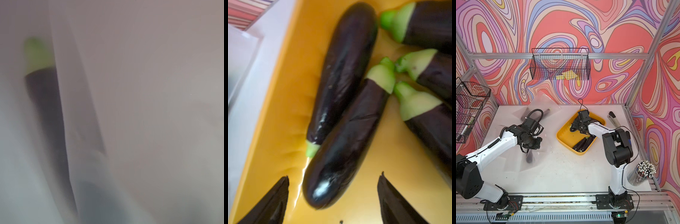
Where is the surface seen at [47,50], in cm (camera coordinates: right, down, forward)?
(-4.9, -4.8, 18.7)

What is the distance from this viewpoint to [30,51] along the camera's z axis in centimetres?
19.0

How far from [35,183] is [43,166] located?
0.02 m

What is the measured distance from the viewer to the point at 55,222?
0.24 metres

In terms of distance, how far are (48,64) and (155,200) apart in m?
0.15

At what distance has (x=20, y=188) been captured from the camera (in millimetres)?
227

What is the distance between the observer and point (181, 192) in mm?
206

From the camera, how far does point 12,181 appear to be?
22.6 centimetres

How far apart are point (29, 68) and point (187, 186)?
17.6 centimetres

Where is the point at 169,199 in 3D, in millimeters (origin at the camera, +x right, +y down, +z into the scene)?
(59, 84, 210)

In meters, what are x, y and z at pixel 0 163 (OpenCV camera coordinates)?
(-0.088, 0.039, 0.221)

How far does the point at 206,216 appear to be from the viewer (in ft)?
0.69

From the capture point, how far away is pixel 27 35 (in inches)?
7.34

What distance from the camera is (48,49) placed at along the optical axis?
18.6 centimetres

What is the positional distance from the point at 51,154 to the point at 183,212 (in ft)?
0.46

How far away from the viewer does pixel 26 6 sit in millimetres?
180

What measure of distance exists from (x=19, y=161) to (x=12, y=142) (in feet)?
0.06
